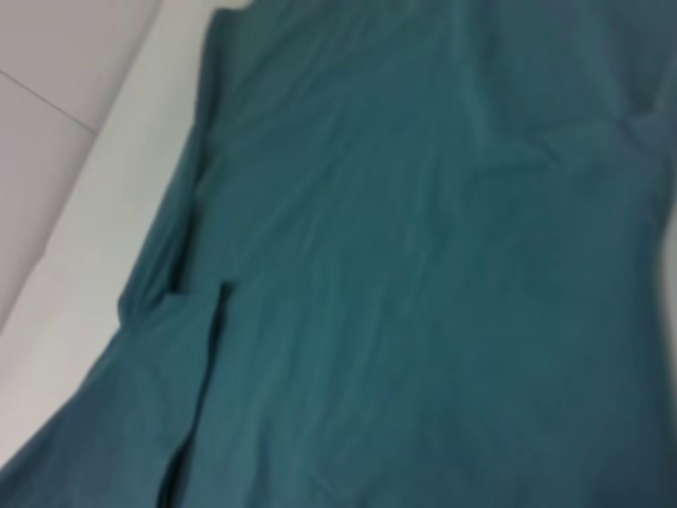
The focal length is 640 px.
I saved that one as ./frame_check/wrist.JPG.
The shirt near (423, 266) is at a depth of 32 centimeters.
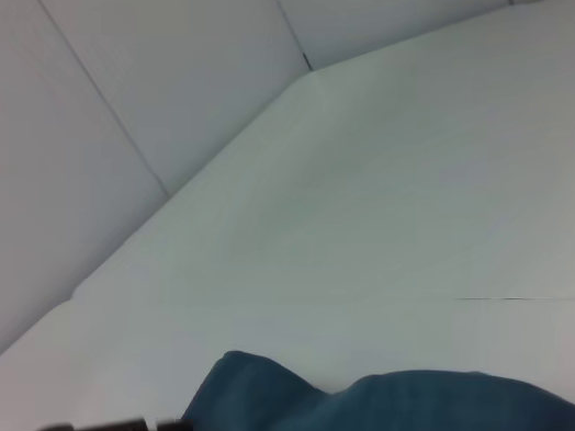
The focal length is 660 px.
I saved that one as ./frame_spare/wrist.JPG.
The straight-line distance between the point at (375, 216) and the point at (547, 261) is 19 centimeters.
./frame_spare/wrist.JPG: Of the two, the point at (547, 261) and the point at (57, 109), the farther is the point at (57, 109).
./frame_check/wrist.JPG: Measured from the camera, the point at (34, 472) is 52 centimeters away.
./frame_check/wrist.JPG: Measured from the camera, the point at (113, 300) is 62 centimeters away.
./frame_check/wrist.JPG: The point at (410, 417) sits 28 centimeters from the camera.
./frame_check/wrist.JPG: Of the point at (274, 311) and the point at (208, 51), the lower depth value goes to the point at (274, 311).
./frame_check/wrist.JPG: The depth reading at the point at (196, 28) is 89 centimeters.
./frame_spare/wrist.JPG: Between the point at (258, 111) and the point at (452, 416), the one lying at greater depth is the point at (258, 111).
